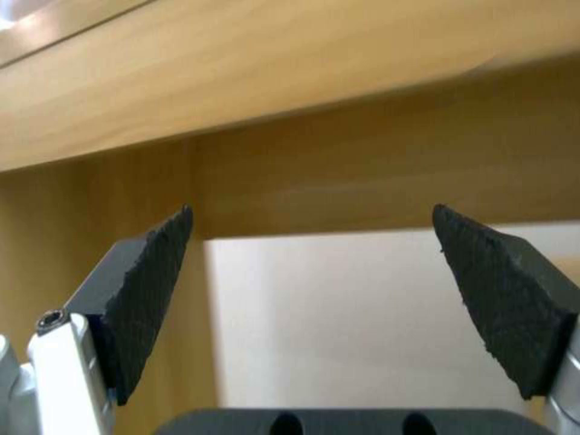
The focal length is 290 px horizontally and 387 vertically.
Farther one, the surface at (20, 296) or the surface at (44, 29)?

The surface at (20, 296).

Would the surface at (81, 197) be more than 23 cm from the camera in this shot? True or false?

True.

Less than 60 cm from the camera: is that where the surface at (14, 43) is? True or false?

True.

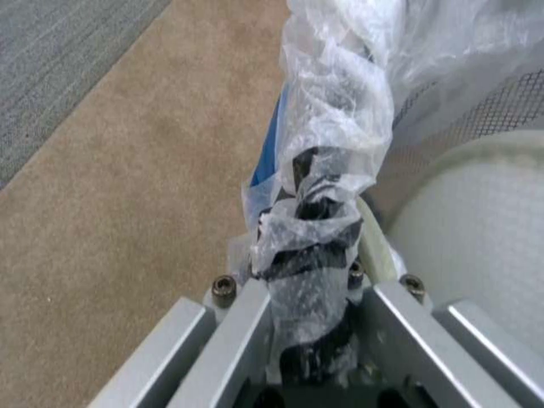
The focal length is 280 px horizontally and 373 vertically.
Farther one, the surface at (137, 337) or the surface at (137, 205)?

The surface at (137, 205).

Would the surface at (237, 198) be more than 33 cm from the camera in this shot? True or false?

True.

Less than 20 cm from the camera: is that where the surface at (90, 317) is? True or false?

False.

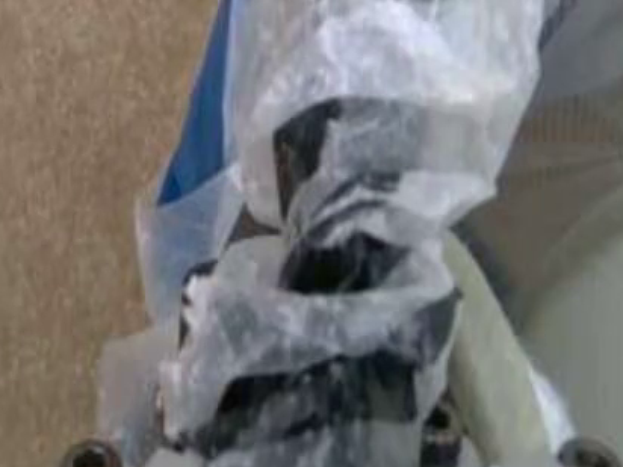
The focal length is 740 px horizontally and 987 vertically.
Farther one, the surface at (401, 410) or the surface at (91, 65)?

The surface at (91, 65).

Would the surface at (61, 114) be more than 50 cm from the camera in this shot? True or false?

False.

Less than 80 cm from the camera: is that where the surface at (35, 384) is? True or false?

True.

